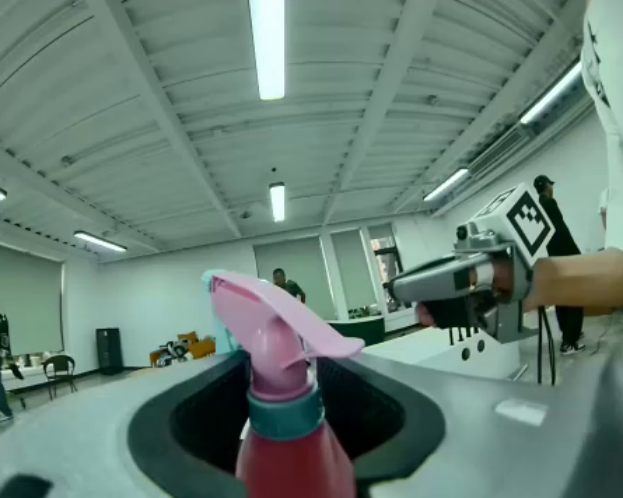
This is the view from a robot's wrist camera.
Comparing how far pixel (161, 140) and pixel (347, 164) are from the camera, the farther is pixel (347, 164).
Straight-line distance, pixel (363, 231) to pixel (318, 216): 118 cm.
Straight-line distance, pixel (343, 87) to pixel (347, 164): 121 cm.
In camera coordinates, pixel (318, 216) has a depth of 470 cm.
The z-distance from the camera to pixel (343, 87) is 170 cm.
Relative to the camera, pixel (200, 253) sits at a depth of 435 cm.
Taking depth into account, pixel (346, 249) and pixel (200, 253) are 336 cm apart.
The camera sees pixel (346, 249) at a depth of 498 cm.
